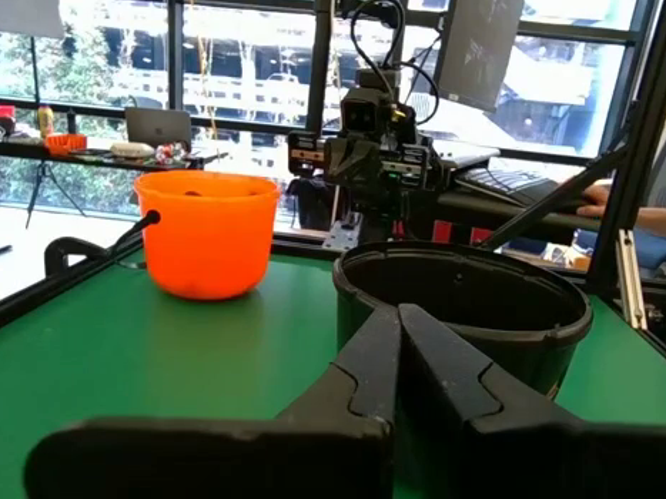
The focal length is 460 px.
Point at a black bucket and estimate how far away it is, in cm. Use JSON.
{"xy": [512, 307], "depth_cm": 38.8}
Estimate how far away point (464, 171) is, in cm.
113.9
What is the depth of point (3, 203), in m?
3.489
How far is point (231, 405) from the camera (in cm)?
37.7
